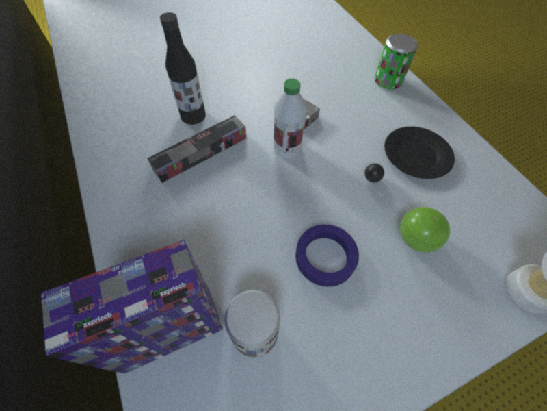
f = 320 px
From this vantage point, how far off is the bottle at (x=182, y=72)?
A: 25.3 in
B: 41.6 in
A
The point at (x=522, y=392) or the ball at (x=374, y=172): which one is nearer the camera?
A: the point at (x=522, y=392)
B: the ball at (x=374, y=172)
B
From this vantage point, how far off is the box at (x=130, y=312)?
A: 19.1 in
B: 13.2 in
B
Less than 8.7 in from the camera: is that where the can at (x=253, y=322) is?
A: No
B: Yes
A
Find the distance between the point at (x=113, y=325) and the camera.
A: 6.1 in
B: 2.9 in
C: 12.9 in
C
